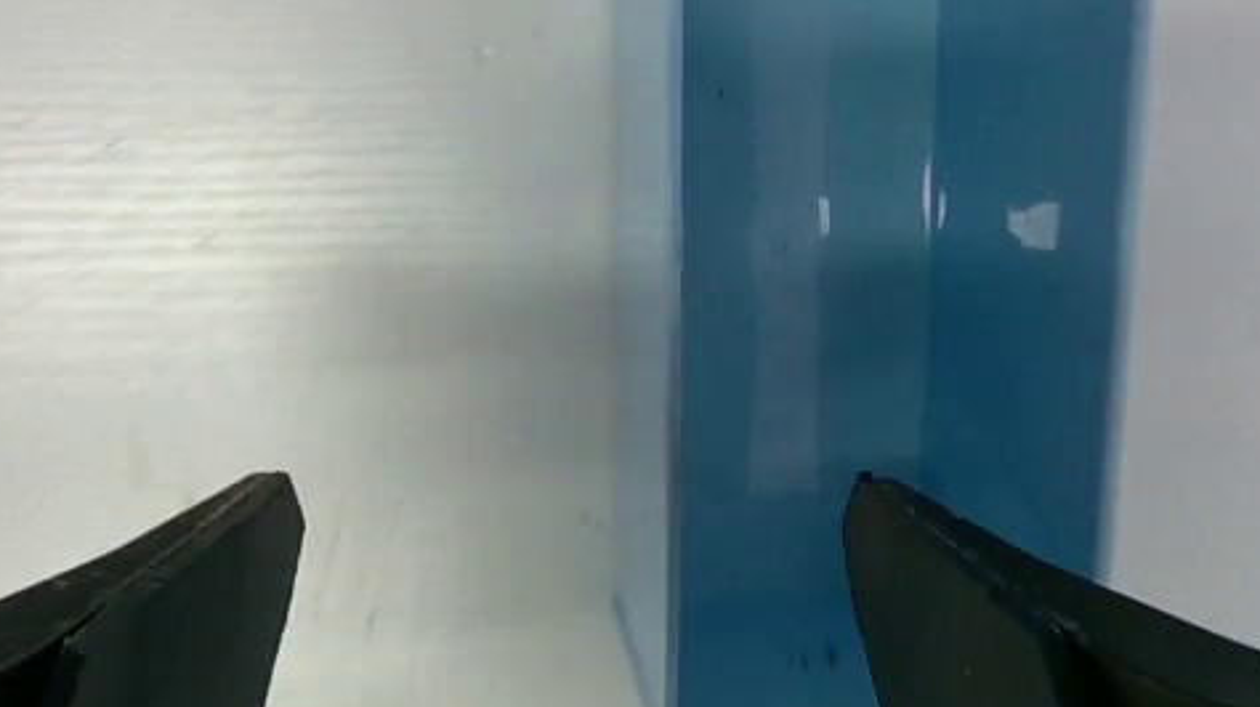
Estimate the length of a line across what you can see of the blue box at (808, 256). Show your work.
Real size ≈ 12.0 cm
Edge pixels: (620, 256), (1120, 256)
Apparent size = 1120 - 620 = 500 px
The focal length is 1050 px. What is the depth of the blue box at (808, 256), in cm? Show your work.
Depth = focal length * real size / apparent size = 1050 * 12.0 / 500 = 25.2 cm
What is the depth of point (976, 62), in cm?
23.8
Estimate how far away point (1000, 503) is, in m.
0.25
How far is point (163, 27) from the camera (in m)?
0.23
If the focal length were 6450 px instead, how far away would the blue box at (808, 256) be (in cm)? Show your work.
Depth = focal length * real size / apparent size = 6450 * 12.0 / 500 = 154.8 cm
